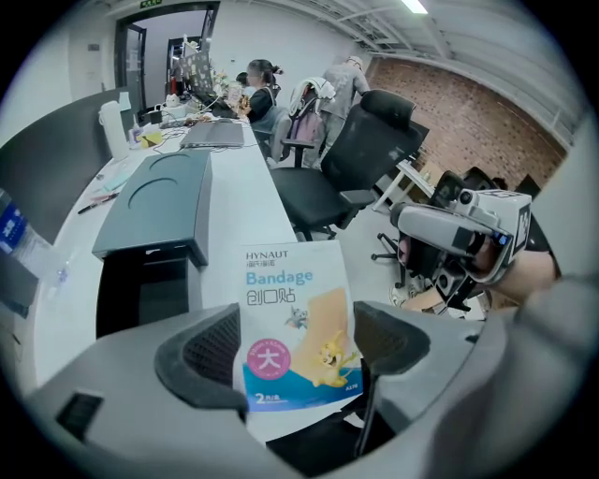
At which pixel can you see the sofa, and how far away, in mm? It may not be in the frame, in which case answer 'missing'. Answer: missing
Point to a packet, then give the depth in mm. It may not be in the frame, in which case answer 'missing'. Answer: (292, 318), 85 mm
